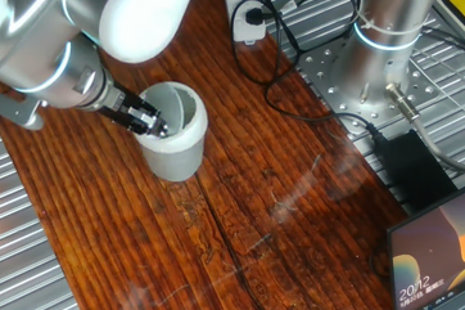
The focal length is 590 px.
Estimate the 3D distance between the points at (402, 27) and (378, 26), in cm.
4.2
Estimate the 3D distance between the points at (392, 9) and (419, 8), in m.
0.045
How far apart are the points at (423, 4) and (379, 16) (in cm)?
7.3
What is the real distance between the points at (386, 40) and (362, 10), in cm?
6.7
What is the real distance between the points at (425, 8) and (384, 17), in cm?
7.0
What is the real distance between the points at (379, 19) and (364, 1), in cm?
4.4
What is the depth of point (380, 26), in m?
1.039
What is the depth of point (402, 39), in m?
1.060
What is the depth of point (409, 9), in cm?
99.4
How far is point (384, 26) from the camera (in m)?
1.035
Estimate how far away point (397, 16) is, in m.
1.008
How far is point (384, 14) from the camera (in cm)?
101.5
